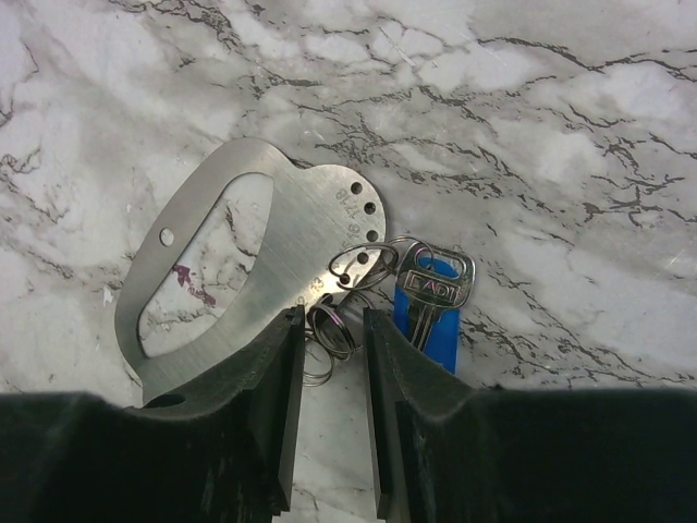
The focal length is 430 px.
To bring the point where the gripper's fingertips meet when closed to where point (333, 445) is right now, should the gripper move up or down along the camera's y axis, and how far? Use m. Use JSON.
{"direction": "down", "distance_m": 0.052}

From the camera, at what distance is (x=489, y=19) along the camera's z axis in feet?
0.43

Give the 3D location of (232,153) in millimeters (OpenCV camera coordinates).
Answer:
(-47, -44, 166)

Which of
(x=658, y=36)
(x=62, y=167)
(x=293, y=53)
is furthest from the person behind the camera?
(x=62, y=167)

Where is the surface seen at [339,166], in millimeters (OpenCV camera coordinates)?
(-4, -35, 152)

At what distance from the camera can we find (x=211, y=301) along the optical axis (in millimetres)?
179

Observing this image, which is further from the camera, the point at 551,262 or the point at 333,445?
the point at 333,445

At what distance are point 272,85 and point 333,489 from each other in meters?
0.16

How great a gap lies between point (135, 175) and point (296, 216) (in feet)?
0.26

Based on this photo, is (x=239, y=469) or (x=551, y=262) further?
(x=551, y=262)

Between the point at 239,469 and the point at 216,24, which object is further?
the point at 216,24

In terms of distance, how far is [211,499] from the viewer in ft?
0.21

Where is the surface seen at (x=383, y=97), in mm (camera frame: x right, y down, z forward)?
(11, -57, 144)

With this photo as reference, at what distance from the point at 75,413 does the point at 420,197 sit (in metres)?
0.12

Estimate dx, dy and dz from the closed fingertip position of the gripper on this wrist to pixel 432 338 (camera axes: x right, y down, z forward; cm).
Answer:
(3.4, 0.6, -0.2)

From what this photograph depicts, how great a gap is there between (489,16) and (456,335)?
0.333 ft

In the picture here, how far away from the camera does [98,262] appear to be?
19.7 cm

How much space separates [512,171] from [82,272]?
0.20 m

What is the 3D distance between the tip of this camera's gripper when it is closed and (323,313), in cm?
1.2

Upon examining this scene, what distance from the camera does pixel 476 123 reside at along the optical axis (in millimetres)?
136

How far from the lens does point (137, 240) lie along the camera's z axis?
188 millimetres

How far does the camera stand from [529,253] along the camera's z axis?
136 millimetres

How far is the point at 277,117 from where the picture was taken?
158 mm

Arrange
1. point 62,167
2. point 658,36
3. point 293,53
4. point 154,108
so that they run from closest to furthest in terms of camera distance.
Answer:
point 658,36, point 293,53, point 154,108, point 62,167

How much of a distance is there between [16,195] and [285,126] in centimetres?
15.2

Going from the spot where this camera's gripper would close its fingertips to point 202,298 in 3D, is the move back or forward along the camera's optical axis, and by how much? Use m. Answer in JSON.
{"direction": "forward", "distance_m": 0.031}

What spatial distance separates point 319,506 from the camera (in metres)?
0.17
